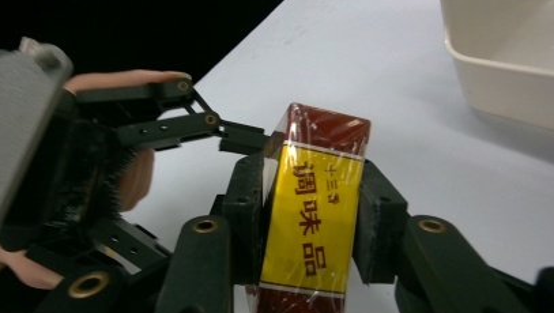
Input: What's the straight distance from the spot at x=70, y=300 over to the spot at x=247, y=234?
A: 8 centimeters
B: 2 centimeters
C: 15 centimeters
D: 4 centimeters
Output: D
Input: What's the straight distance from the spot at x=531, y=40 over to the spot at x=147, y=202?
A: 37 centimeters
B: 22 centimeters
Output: A
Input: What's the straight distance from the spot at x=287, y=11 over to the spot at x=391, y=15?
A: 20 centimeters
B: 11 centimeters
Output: A
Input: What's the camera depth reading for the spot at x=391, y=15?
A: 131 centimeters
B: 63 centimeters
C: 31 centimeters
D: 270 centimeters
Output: C
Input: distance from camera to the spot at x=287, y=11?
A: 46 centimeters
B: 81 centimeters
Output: A
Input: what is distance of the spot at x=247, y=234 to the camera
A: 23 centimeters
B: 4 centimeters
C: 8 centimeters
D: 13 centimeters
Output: C
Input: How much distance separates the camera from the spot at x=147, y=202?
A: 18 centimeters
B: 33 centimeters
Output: B
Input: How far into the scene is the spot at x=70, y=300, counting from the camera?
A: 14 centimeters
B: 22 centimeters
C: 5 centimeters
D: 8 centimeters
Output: C
